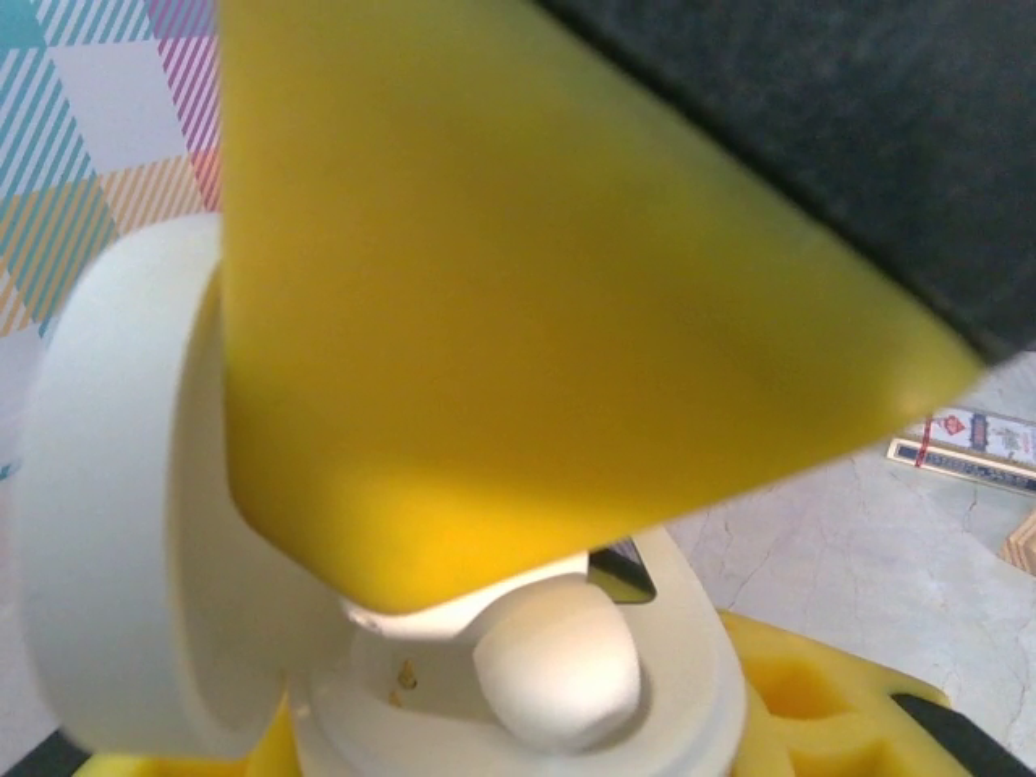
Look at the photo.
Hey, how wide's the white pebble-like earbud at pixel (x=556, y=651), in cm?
1.4cm.
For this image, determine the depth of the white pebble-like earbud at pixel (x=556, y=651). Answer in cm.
5.4cm.
